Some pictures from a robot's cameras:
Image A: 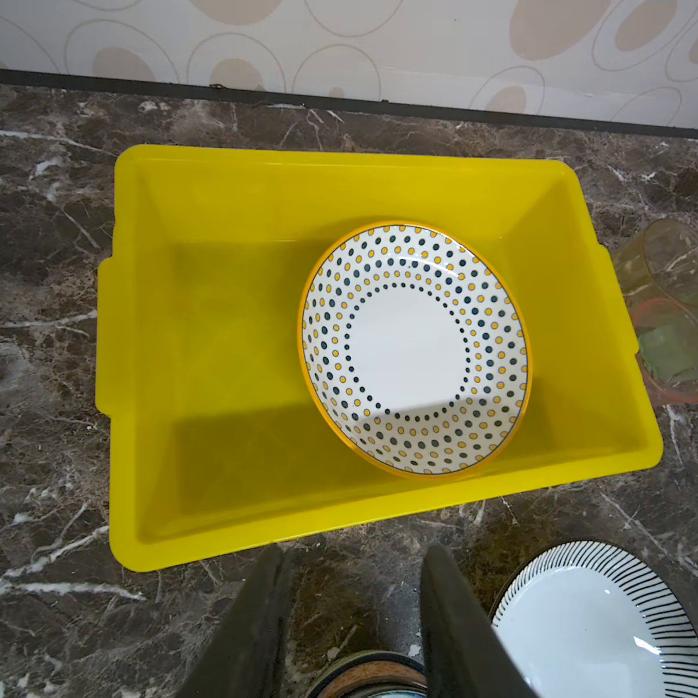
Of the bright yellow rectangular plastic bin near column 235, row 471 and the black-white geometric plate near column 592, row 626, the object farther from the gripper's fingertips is the black-white geometric plate.
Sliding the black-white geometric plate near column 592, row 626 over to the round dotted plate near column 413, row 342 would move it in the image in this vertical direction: up.
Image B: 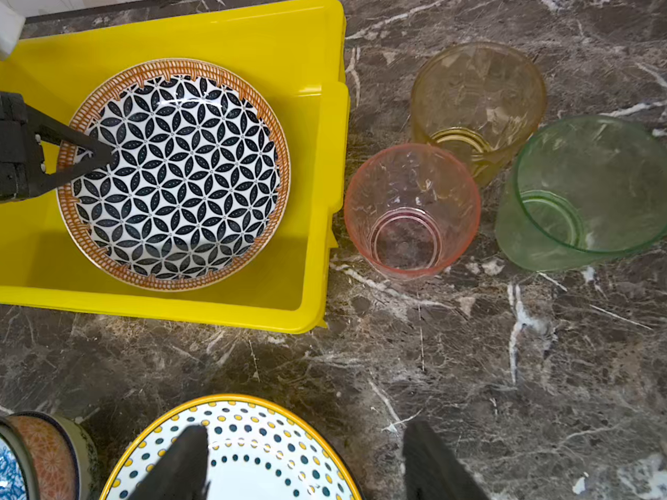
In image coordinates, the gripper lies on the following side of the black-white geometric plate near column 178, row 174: right.
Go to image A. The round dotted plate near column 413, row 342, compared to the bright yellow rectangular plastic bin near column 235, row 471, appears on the right side in the image.
